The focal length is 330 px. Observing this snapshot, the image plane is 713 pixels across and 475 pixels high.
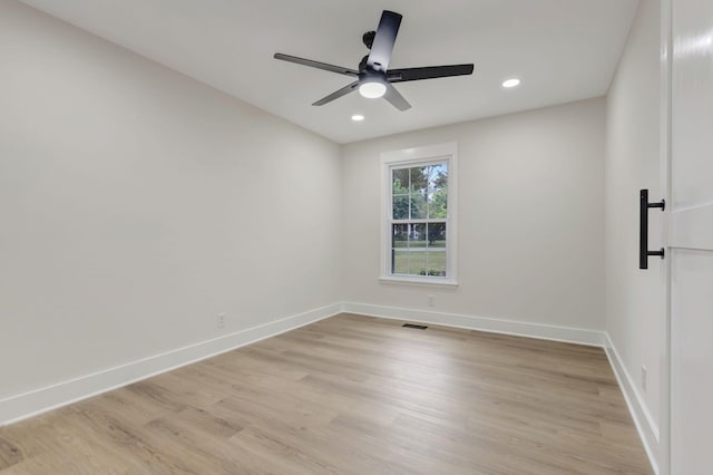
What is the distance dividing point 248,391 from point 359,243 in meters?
2.91

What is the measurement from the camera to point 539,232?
148 inches

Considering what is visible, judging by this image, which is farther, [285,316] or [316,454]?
[285,316]

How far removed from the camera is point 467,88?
3242 mm

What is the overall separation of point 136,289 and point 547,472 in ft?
9.88

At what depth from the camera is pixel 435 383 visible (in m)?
2.58

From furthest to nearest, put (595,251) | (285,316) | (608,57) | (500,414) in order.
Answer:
1. (285,316)
2. (595,251)
3. (608,57)
4. (500,414)

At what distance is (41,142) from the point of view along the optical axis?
218cm

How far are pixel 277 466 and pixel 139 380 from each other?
1682 millimetres

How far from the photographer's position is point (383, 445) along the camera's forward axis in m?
1.80

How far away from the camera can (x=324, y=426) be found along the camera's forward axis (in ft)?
6.55

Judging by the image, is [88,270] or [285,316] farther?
[285,316]

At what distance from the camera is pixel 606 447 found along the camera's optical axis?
1.77 m

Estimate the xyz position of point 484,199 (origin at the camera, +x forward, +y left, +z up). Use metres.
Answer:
(4.08, -1.59, 0.48)

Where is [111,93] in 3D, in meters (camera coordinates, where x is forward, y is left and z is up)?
(2.53, 1.89, 1.11)

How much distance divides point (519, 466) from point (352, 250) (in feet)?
12.1

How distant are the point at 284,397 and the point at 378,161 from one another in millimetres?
3460

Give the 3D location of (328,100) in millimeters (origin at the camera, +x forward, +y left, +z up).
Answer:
(2770, 240, 1154)

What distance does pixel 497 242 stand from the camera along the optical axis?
13.1 feet

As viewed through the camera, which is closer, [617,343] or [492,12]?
[492,12]

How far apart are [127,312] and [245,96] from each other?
2336 millimetres

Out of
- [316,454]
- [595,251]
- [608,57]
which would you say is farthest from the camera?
[595,251]

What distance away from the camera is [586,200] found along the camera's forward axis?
353 centimetres
